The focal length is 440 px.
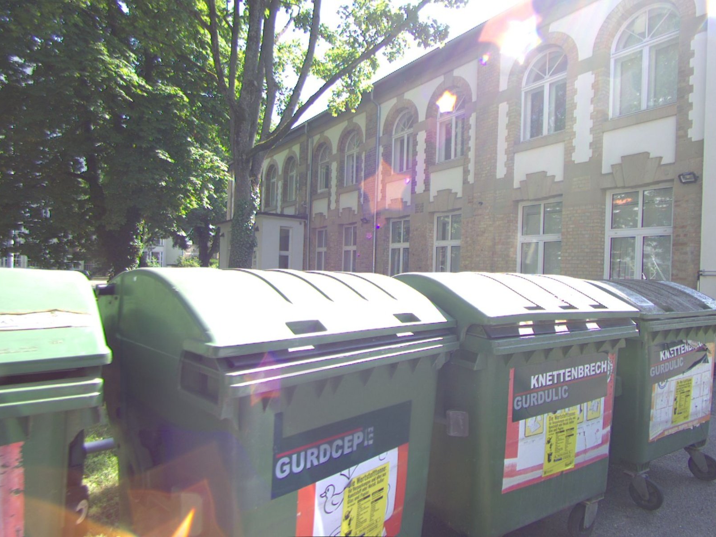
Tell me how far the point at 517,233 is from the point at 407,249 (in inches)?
148

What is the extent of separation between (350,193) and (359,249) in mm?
2285

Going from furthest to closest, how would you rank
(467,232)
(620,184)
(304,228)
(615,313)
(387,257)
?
(304,228)
(387,257)
(467,232)
(620,184)
(615,313)

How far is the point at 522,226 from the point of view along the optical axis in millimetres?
11508

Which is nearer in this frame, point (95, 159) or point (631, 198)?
point (631, 198)

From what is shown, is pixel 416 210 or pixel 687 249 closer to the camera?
pixel 687 249

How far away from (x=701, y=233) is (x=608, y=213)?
1938mm

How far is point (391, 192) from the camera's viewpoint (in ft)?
48.5

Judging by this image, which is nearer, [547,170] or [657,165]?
[657,165]

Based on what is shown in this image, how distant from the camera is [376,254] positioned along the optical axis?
1529cm

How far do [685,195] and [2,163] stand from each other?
1736cm

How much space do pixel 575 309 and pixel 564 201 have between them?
8.53m

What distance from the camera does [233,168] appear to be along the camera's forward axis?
10.6m

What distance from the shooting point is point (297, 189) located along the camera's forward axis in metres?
20.0

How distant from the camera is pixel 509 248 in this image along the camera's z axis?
1115 cm

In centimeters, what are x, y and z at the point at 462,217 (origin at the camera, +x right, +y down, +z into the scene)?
(288, -135, 1222)

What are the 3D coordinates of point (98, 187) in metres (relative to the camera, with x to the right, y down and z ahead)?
(-8.98, -2.69, 15.00)

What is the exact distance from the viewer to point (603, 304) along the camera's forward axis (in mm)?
2425

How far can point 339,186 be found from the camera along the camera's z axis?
56.8ft

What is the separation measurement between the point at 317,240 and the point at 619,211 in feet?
40.2

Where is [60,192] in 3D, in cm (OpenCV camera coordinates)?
(-867, -214, 1261)

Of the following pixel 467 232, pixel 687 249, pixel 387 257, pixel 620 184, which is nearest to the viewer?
pixel 687 249

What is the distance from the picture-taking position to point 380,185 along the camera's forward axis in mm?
15167
